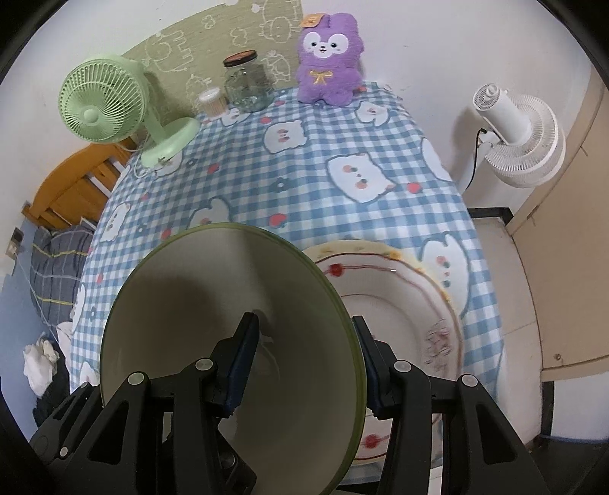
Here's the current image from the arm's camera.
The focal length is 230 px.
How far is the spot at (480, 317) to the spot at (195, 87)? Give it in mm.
715 millimetres

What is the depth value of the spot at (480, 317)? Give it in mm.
204 millimetres

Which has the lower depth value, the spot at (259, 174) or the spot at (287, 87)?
The spot at (259, 174)

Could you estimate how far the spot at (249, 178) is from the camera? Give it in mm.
341 millimetres

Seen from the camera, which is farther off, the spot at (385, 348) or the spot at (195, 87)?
The spot at (195, 87)

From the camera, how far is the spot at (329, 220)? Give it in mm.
285 millimetres

